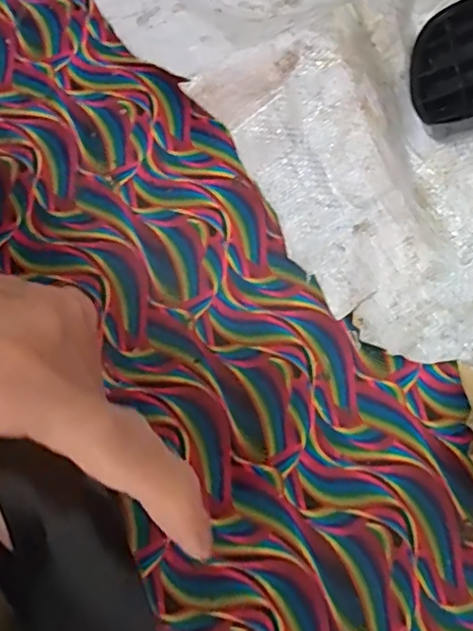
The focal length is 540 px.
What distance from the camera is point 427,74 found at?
332 millimetres

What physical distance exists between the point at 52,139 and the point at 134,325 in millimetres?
138

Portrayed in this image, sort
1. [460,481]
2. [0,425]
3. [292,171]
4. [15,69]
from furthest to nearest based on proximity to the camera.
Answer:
[15,69] > [292,171] > [460,481] > [0,425]

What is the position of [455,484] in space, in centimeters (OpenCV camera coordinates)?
(12.0, 9.0, 29.7)

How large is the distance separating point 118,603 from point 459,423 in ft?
0.618

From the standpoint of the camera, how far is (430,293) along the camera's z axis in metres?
0.316

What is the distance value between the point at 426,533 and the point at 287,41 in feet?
0.970

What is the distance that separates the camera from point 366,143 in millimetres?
311

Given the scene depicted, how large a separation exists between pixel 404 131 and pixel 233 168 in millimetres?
117

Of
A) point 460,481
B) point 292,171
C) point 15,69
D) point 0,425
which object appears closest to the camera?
point 0,425

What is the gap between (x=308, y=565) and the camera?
302 mm

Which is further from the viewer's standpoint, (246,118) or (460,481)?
(246,118)

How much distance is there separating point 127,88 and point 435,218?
0.225m

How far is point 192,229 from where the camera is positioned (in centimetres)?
34.2

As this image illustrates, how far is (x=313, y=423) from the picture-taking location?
314 millimetres

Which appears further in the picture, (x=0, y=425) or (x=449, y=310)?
(x=449, y=310)

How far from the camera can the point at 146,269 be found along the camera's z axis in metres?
0.341

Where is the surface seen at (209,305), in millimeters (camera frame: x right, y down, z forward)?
(-14, -8, 331)

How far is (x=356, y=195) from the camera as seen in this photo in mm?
311

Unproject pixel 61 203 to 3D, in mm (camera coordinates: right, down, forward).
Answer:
(-107, -73, 354)

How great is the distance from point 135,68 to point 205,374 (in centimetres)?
21.3

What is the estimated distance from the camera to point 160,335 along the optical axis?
33.1cm

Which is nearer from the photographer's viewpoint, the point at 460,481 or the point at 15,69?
the point at 460,481
